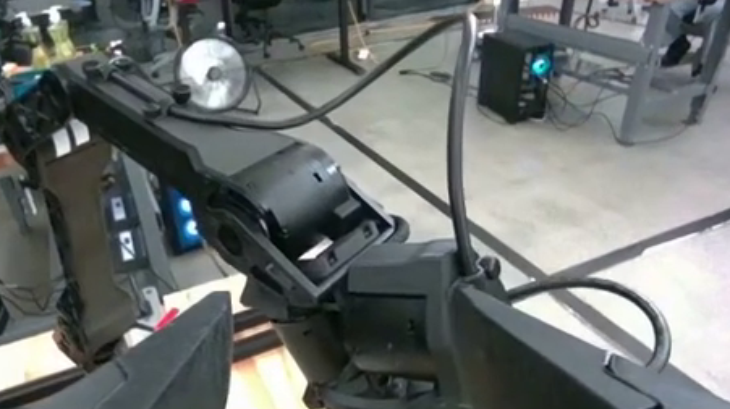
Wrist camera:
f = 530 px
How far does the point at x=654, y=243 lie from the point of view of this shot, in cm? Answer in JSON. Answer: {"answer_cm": 243.6}
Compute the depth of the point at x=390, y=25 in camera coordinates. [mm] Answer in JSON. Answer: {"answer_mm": 5733}
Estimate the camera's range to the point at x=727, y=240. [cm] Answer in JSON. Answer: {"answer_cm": 245.5}
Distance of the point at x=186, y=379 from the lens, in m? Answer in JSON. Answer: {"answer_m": 0.070}
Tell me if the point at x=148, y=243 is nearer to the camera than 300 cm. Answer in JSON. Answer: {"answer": true}
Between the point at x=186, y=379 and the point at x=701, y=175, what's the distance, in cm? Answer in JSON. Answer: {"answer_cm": 339.9}
